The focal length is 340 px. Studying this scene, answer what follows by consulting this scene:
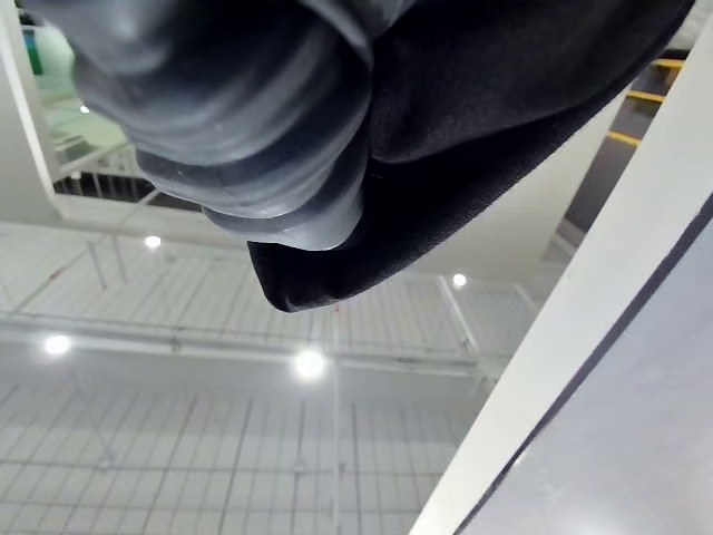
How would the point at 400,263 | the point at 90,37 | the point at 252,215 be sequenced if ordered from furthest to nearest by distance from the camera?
1. the point at 400,263
2. the point at 252,215
3. the point at 90,37

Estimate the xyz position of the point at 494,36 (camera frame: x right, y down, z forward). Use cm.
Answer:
(3.2, -5.4, 7.4)

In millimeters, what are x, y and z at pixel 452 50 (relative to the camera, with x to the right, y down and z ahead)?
(24, -51, 75)

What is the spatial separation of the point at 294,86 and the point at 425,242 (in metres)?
0.052

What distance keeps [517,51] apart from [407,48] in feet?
0.081

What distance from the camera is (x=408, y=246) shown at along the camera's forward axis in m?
0.093

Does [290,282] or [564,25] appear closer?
[564,25]

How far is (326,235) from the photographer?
0.260 feet

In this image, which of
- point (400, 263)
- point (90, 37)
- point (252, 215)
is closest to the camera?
point (90, 37)

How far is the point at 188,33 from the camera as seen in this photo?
46 mm

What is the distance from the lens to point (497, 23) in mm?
73

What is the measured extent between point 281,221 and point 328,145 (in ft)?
0.070

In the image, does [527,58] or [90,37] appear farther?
[527,58]

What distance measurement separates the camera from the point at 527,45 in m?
0.075

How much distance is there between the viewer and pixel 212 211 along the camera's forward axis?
7.4 centimetres

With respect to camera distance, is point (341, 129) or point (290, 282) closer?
point (341, 129)

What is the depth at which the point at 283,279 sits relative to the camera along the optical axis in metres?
0.107

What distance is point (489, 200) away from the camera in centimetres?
8.7

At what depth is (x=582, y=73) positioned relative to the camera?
0.079 metres

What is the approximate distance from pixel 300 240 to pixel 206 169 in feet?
0.083

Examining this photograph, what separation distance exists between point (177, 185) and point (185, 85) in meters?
0.022

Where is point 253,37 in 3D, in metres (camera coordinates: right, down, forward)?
(-0.013, -0.035, 0.048)
